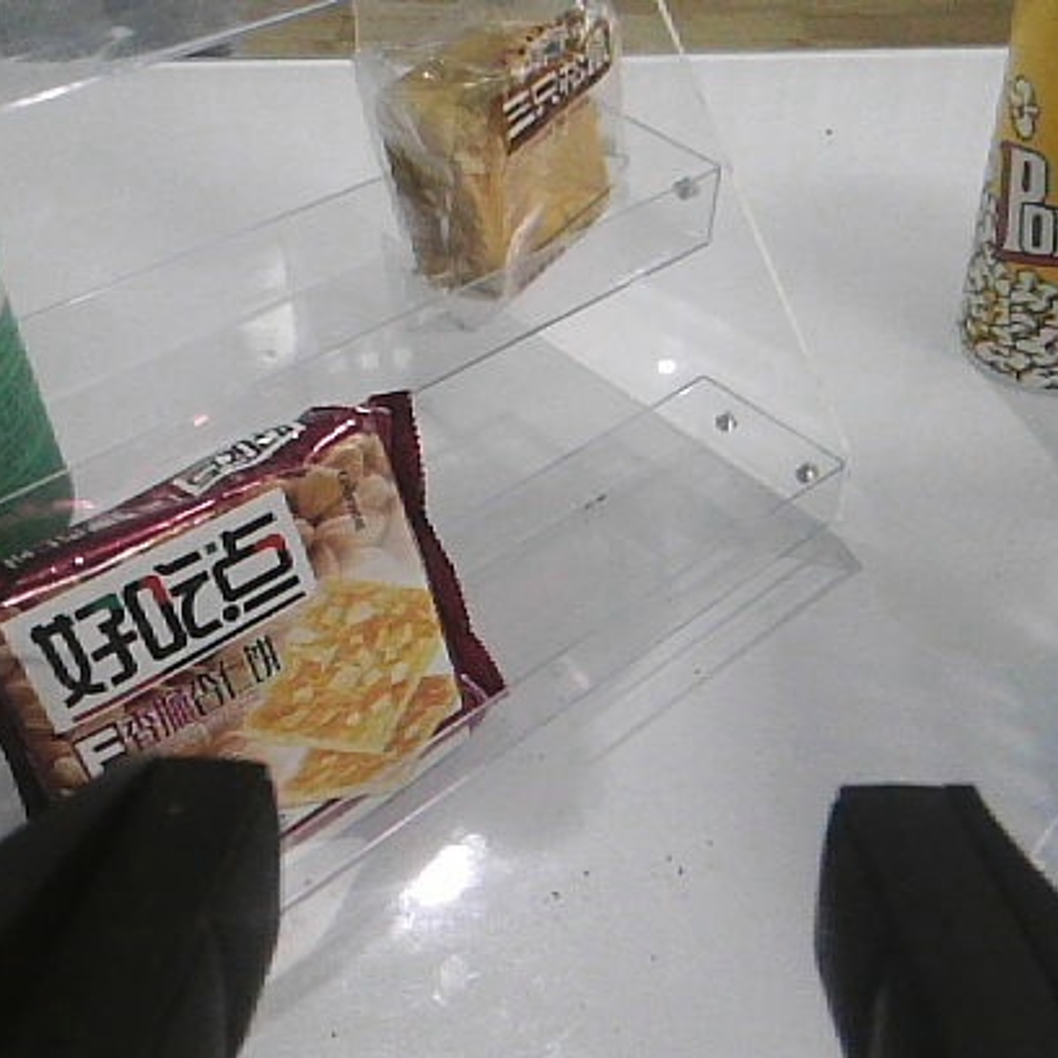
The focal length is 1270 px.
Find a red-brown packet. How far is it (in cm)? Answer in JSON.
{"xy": [265, 610], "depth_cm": 35.5}
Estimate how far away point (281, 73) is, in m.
0.798
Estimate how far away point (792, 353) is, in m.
0.602
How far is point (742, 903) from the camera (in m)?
0.398
